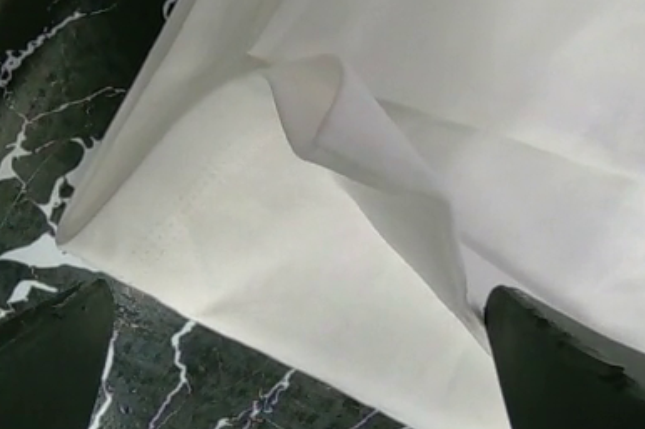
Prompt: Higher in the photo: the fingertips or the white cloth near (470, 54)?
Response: the white cloth near (470, 54)

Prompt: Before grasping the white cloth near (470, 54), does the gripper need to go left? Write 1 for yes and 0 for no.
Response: 0

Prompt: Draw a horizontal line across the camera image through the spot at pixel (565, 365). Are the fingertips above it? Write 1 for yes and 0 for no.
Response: 1

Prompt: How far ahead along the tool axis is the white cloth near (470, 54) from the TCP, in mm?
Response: 61 mm

